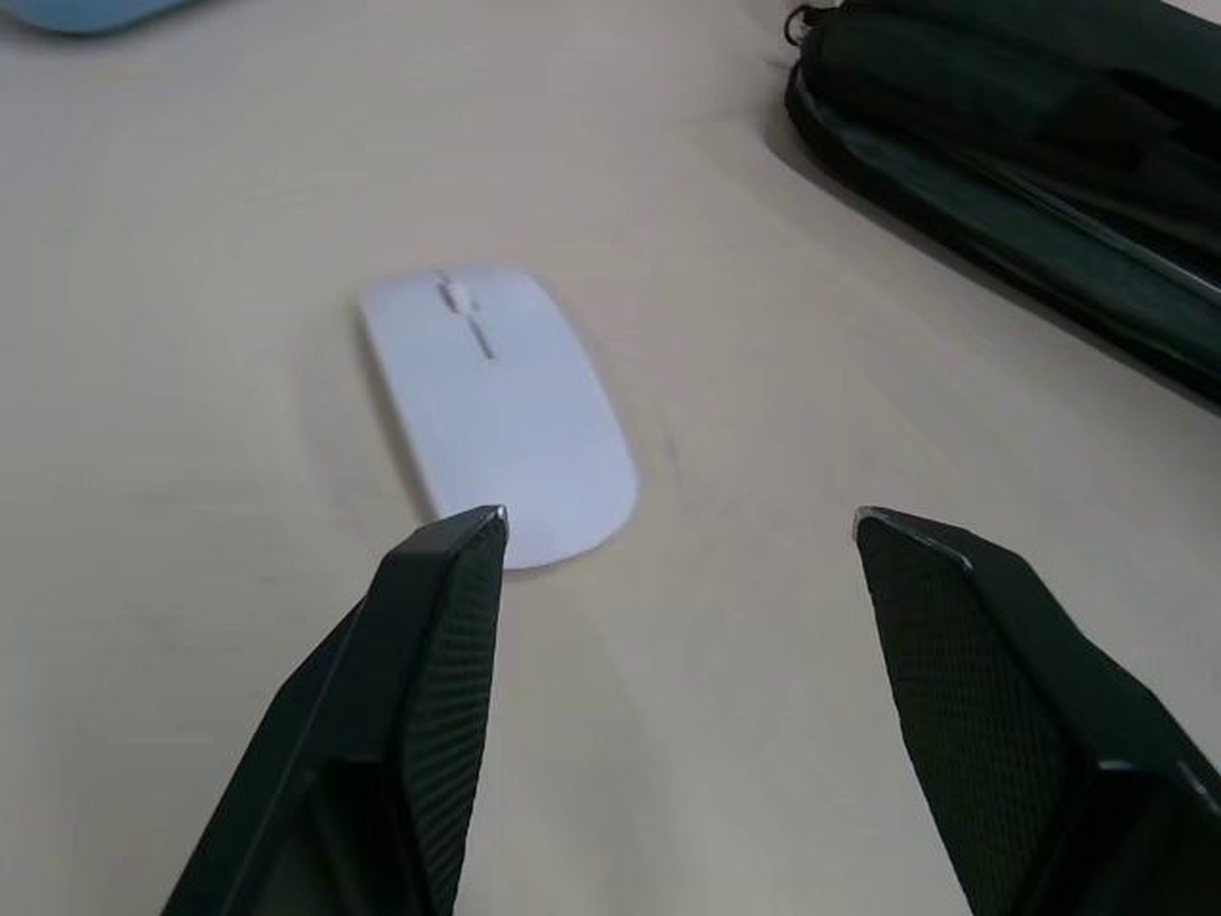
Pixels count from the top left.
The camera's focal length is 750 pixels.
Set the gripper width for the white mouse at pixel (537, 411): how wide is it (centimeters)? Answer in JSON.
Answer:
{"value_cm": 6.1}
